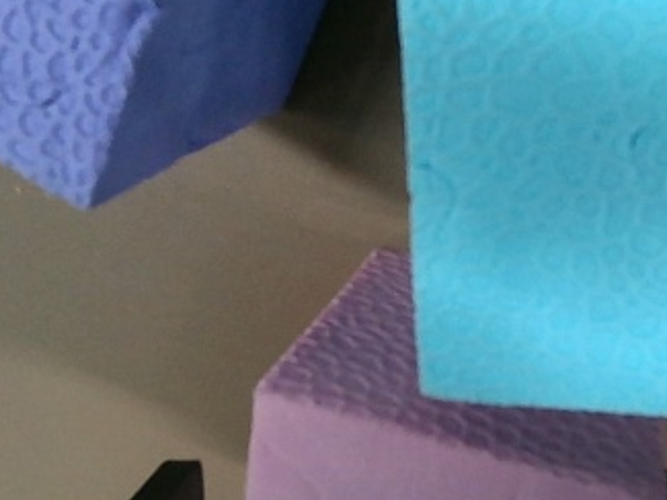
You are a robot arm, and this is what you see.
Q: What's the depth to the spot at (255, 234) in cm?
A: ~17.9 cm
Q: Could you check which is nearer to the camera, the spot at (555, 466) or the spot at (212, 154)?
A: the spot at (555, 466)
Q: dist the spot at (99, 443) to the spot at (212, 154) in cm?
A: ~8.9 cm
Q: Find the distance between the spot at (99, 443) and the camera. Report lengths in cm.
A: ~21.9 cm
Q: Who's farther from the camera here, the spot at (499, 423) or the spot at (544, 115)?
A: the spot at (499, 423)
